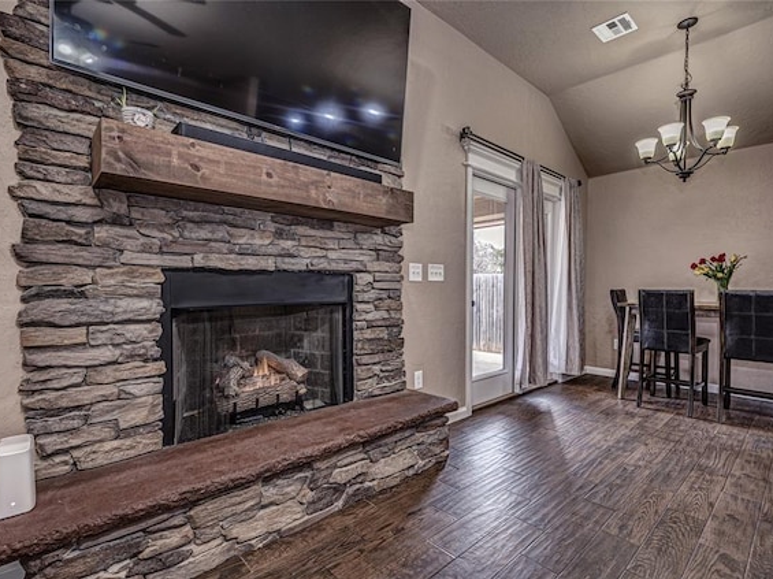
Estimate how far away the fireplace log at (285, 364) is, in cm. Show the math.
Endpoints: (255, 354), (308, 375)
Real size: about 33.4 cm
Size in pixels = sqrt((308 - 255)^2 + (375 - 354)^2) = 57 px
Focal length: about 410 px
Distance from the camera = focal length * real size / size in pixels = 410 * 33.4 / 57 = 240.2 cm
